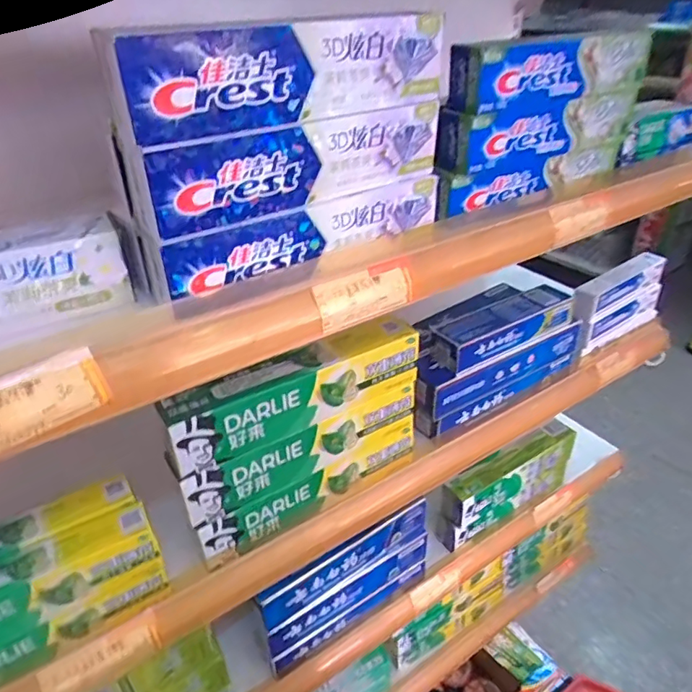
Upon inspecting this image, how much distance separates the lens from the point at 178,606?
46.8 cm

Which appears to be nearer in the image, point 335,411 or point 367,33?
point 367,33

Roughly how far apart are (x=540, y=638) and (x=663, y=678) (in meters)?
0.304

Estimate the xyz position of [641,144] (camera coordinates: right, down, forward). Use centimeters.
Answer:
(31.0, -21.1, 55.8)

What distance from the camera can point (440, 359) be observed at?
1.887 ft

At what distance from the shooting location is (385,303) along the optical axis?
0.419m

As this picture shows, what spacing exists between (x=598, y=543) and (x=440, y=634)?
3.845ft

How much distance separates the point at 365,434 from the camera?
0.516m

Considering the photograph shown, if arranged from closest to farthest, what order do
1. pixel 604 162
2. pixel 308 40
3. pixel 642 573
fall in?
pixel 308 40 → pixel 604 162 → pixel 642 573

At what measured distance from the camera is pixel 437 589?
2.436 feet

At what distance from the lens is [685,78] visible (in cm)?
188.7

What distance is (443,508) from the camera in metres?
0.737

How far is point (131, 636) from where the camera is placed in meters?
0.437

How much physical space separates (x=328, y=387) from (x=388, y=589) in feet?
1.191

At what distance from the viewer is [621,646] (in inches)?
58.54

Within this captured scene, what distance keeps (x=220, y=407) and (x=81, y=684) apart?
24.8 cm

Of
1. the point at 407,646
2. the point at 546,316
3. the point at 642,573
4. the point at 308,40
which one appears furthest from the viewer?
the point at 642,573

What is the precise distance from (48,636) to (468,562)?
548mm

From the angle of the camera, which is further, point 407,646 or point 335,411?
point 407,646

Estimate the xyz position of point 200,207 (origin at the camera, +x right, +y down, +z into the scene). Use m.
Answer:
(-0.091, -0.086, 0.331)

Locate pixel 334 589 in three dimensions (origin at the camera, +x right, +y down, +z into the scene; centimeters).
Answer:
(-1.3, 28.3, 61.9)

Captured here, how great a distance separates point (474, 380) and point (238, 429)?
0.276 metres

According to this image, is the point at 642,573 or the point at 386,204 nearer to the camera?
the point at 386,204
